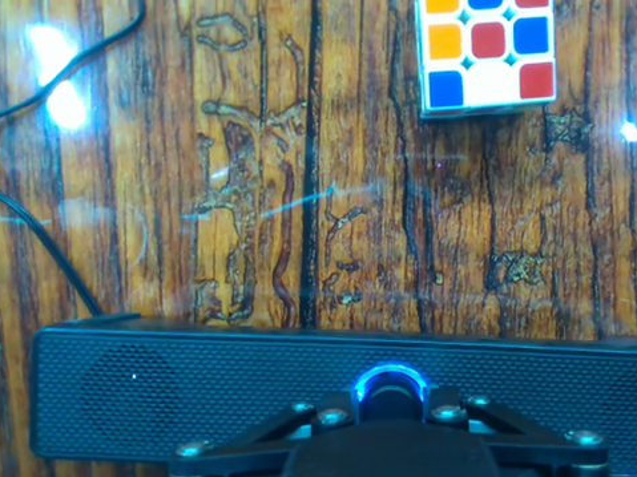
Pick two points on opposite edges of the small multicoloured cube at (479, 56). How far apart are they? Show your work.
True span ≈ 5.6 cm
Edges: (419, 59), (553, 54)
Span in pixels = sqrt((553 - 419)^2 + (59 - 54)^2) = 134 px
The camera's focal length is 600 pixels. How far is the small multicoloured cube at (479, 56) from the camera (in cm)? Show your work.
Depth = focal length * true span / span in pixels = 600 * 5.6 / 134 = 25.1 cm
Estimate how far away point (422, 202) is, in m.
0.316
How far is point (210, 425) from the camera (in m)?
0.265
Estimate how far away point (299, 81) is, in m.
0.308
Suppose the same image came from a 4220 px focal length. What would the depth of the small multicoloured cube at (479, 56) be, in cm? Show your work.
Depth = focal length * true span / span in pixels = 4220 * 5.6 / 134 = 176.4 cm
